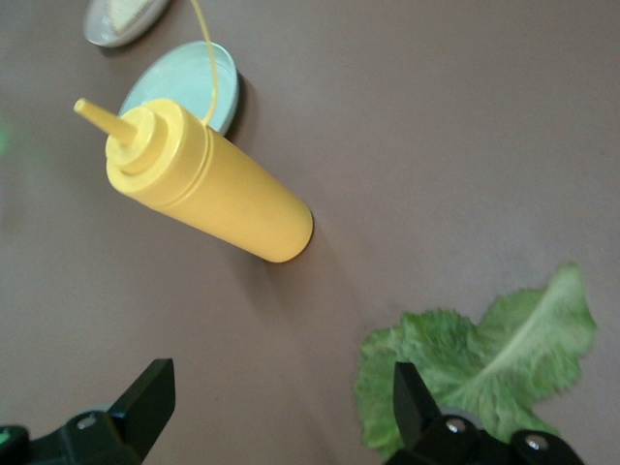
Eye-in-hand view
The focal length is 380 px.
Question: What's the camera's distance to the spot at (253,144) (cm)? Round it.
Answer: 41

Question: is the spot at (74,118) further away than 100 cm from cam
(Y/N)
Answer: N

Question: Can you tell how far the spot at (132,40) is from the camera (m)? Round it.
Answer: 0.60

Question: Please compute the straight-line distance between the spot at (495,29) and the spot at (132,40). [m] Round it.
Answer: 0.55

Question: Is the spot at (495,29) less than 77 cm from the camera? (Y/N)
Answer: Y

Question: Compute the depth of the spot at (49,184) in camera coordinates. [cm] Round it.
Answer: 58

